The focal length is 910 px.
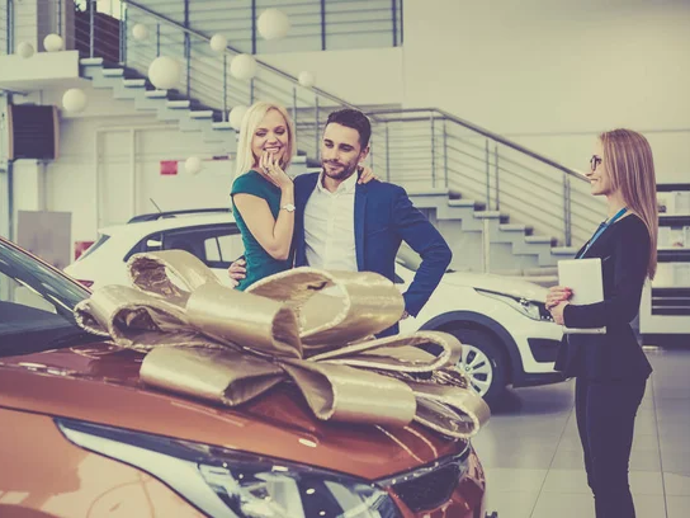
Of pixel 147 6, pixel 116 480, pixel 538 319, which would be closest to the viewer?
pixel 116 480

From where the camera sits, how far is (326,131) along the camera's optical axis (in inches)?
96.8

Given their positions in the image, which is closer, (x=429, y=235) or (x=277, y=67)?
(x=429, y=235)

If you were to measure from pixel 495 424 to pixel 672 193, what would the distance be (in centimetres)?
554

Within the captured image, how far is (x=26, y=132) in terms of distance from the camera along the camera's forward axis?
45.4 ft

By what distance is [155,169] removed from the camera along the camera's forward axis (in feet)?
45.9

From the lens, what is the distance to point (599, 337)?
2636 millimetres

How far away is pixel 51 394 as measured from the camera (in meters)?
1.39

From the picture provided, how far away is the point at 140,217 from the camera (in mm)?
6489

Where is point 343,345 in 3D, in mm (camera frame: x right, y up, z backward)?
(-3, -148, -1546)

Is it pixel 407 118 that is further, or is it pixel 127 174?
pixel 127 174

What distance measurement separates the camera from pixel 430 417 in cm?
155

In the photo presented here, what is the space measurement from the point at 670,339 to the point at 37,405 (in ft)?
31.7

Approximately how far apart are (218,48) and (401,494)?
1102 cm

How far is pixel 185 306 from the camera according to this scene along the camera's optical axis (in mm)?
1580

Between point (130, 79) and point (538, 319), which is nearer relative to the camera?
point (538, 319)

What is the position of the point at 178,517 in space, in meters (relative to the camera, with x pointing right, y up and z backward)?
(-0.23, -0.35, -1.25)

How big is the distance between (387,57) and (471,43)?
1167 mm

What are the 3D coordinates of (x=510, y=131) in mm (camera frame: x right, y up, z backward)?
(2224, 1713, -12208)

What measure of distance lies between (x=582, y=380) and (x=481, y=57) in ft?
33.5

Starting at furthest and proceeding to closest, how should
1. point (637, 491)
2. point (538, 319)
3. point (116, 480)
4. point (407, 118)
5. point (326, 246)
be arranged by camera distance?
point (407, 118), point (538, 319), point (637, 491), point (326, 246), point (116, 480)

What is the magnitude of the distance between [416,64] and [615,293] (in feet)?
33.9

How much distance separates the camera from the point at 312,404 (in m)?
1.37
